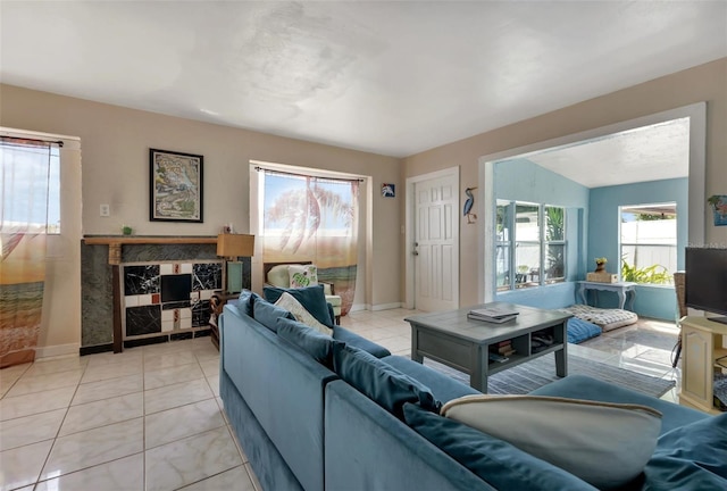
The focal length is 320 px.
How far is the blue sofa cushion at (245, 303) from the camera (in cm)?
196.4
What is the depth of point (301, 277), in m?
4.10
